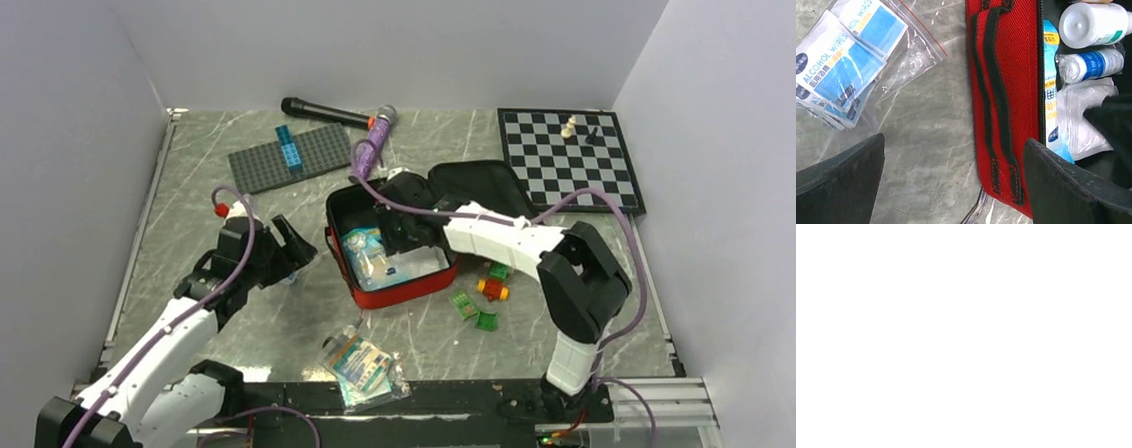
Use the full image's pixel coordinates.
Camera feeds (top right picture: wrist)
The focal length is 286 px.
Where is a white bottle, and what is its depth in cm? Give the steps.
Pixel: (1093, 22)
Opposite edges: (1098, 4), (1098, 45)
Apparent span = 45 - 4 = 41 px
Real span ~ 4.2 cm
Distance from the camera = focal length * real span / apparent span = 286 * 4.2 / 41 = 29.3 cm
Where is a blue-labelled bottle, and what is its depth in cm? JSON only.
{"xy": [1089, 65], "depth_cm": 29.8}
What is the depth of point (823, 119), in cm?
20.5
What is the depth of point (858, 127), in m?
0.219
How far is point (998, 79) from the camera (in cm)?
21.1
